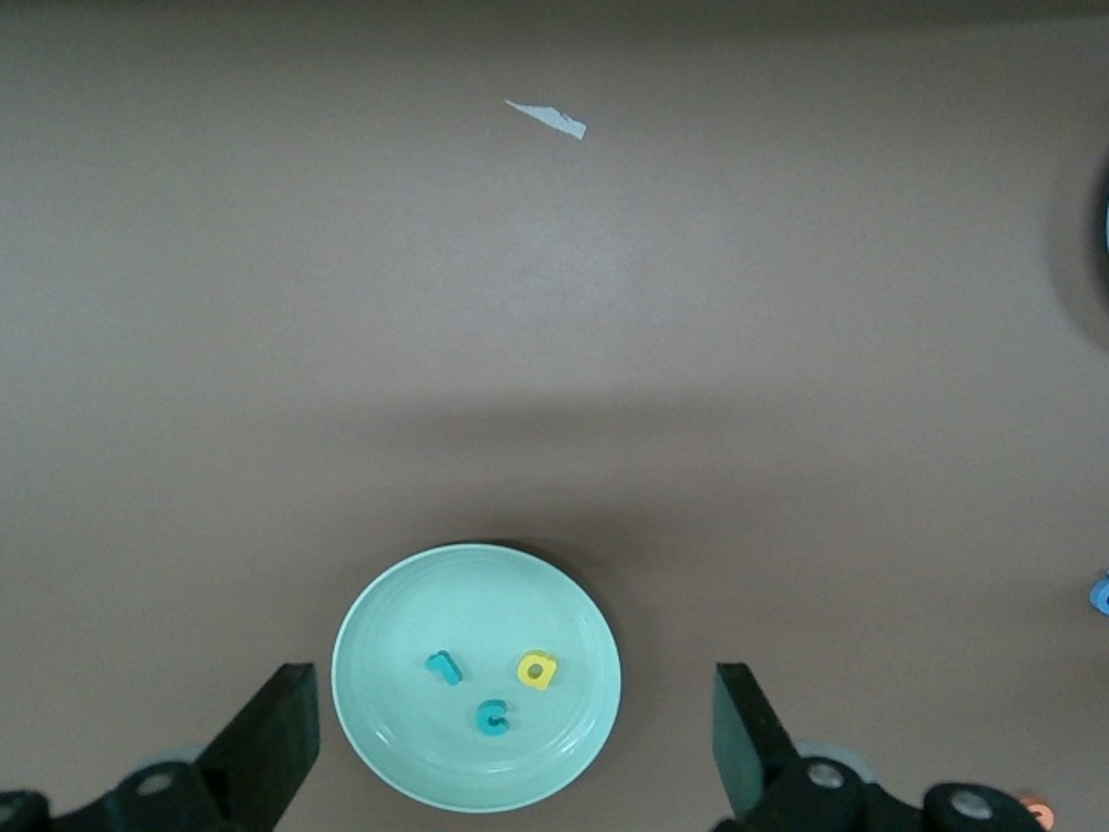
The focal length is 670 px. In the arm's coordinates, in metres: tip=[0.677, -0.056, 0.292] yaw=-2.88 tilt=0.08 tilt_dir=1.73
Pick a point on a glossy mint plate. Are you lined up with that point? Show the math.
Glossy mint plate: pixel (475, 668)
Where the gripper would land: (548, 441)
Gap right in the image ~ -0.056 m
Gap up in the image ~ -0.161 m
Image right, in the arm's axes = (cos(yaw), sin(yaw)) = (cos(-2.88), sin(-2.88)) = (-0.966, -0.259)
Image up, in the arm's axes = (-sin(yaw), cos(yaw)) = (0.259, -0.966)
Move = gap right * image right + gap up * image up = -0.056 * (-0.966, -0.259) + (-0.161) * (0.259, -0.966) = (0.012, 0.170) m
Goal = tip + move = (0.677, -0.056) + (0.012, 0.170) = (0.689, 0.114) m
Distance to move = sqrt(0.012**2 + 0.170**2) = 0.170 m
Lined up (within 0.02 m)? 0.170 >= 0.02, so no
